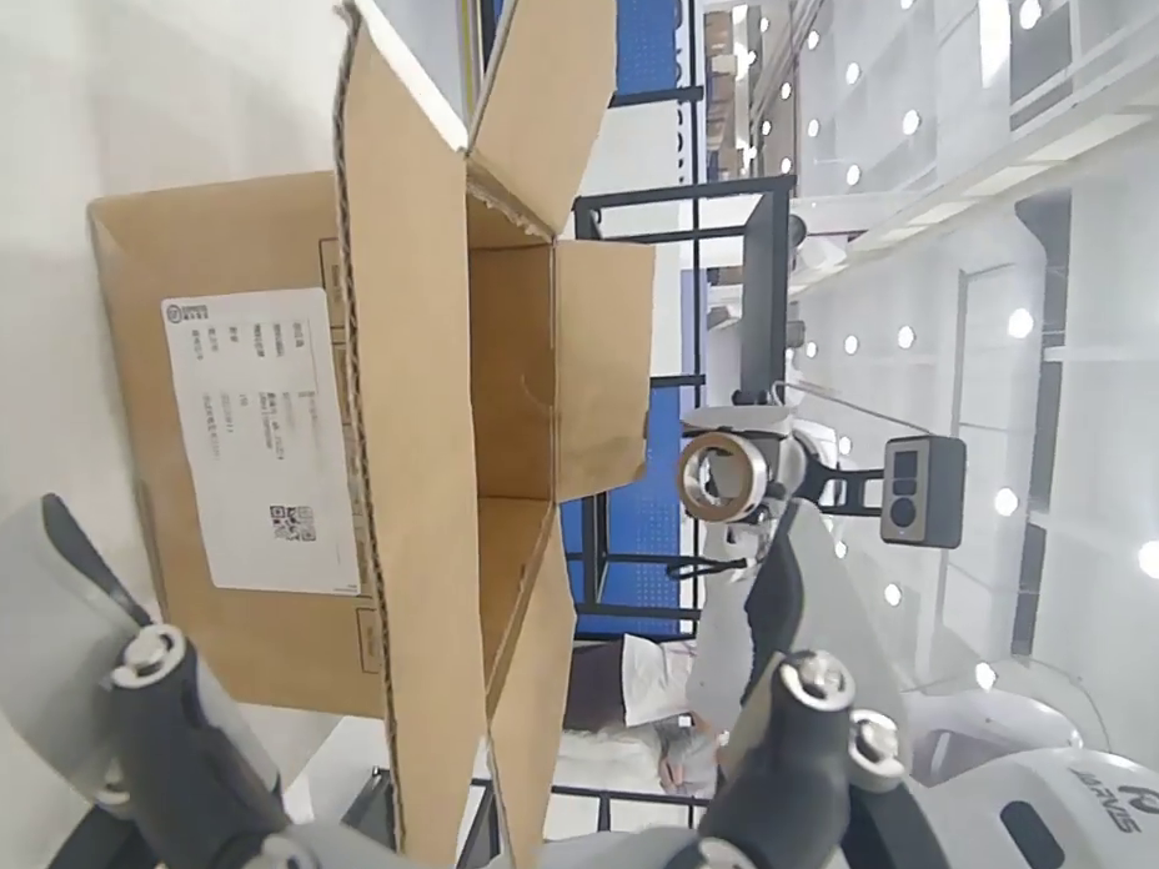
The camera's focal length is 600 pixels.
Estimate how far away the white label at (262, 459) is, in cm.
24.6
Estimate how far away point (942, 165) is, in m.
4.573
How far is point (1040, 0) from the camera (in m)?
3.626
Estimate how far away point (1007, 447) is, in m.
4.724
